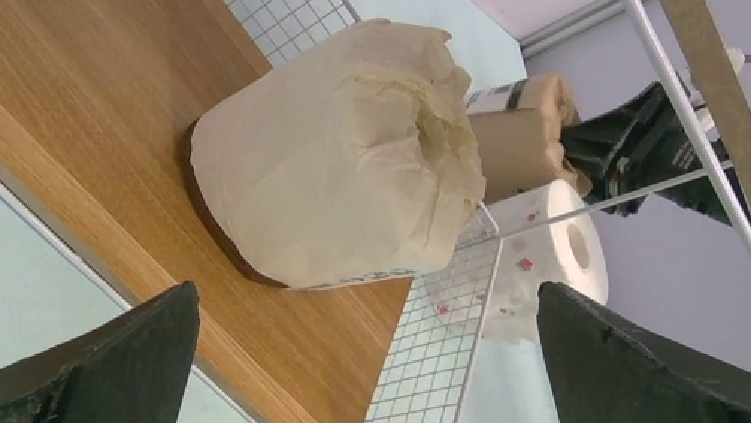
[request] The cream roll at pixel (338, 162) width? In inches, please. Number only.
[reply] 5.5
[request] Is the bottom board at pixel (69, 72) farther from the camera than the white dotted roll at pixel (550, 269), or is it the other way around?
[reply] white dotted roll
